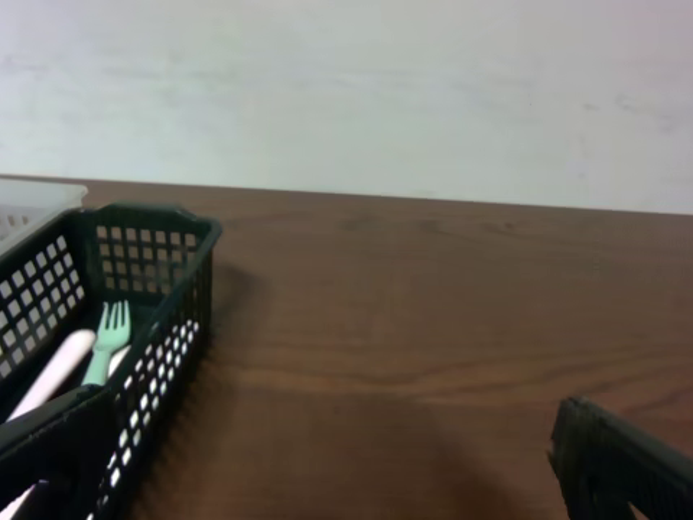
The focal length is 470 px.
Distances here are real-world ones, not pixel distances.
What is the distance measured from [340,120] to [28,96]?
1.288 feet

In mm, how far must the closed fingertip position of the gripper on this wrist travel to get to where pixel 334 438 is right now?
212

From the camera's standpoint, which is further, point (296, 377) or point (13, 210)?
point (13, 210)

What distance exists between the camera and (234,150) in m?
0.60

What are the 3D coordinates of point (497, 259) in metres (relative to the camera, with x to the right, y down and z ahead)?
(0.158, -0.001, 0.497)

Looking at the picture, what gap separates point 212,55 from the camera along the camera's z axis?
53.9 centimetres

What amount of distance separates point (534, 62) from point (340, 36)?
223 mm

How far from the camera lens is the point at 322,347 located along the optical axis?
0.36 meters

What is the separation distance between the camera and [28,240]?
306mm

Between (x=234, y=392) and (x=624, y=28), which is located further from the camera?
(x=624, y=28)

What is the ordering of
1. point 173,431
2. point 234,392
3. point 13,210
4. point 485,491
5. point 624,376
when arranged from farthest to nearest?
1. point 13,210
2. point 624,376
3. point 234,392
4. point 173,431
5. point 485,491

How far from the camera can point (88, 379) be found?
11.93 inches

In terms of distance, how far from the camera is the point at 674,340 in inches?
15.60

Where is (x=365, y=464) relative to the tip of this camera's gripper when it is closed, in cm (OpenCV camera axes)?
(1.5, 8.7, 18.3)

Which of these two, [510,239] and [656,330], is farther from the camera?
[510,239]

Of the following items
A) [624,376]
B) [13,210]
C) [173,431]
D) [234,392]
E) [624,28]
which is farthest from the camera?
[624,28]

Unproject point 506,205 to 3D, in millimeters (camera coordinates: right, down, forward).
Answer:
(208, -71, 618)

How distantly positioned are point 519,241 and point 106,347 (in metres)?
0.43

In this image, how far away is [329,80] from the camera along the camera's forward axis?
55.1cm

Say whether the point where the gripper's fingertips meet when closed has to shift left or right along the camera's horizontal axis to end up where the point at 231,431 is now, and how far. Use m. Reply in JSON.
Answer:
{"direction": "left", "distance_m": 0.069}

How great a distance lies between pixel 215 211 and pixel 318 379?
0.30 meters

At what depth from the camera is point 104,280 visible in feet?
1.23

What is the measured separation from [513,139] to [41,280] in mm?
522

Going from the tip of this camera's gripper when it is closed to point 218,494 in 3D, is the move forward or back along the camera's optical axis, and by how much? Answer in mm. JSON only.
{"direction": "forward", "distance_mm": 160}

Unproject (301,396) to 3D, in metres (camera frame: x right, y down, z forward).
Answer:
(-0.031, 0.093, 0.320)

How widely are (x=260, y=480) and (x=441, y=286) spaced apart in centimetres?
24.8

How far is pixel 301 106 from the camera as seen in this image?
1.863 ft
